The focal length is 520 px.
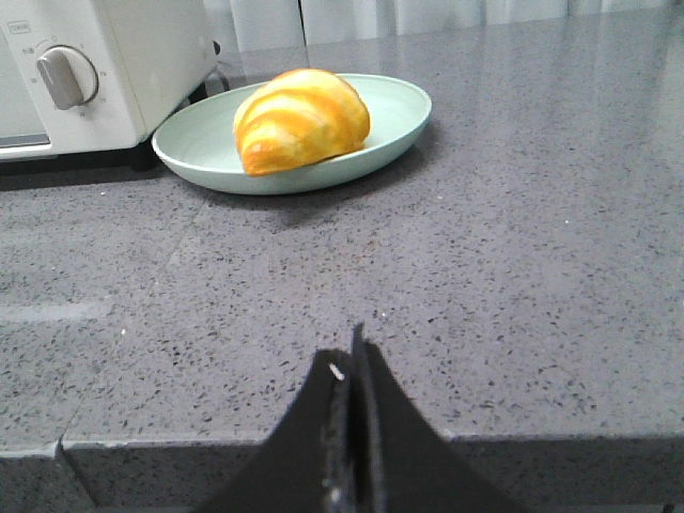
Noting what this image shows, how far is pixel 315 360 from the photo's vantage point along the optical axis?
105 mm

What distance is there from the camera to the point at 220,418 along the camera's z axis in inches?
7.38

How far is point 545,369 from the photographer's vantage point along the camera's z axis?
190 millimetres

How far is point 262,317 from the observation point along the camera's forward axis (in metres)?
0.232

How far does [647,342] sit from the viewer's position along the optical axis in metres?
0.196

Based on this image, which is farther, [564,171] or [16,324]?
[564,171]

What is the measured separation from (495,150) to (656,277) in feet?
0.502

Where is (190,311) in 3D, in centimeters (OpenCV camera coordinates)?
(-6.8, 3.1, 24.1)

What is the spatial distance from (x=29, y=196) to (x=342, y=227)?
0.236 m

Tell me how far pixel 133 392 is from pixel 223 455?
0.156 feet

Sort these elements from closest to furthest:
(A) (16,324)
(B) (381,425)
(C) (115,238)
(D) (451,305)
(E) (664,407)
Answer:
(B) (381,425) → (E) (664,407) → (D) (451,305) → (A) (16,324) → (C) (115,238)

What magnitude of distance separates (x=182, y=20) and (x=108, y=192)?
0.541ft

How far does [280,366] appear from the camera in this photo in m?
0.206

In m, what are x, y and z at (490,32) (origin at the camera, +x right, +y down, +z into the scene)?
(0.185, -0.259, 0.650)

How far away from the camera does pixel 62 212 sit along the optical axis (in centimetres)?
34.6

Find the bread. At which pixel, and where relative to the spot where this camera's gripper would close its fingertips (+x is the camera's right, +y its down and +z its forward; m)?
(300, 118), offset (-0.023, -0.099, 0.165)

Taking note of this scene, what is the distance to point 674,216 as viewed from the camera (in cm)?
26.3

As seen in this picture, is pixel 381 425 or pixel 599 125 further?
pixel 599 125
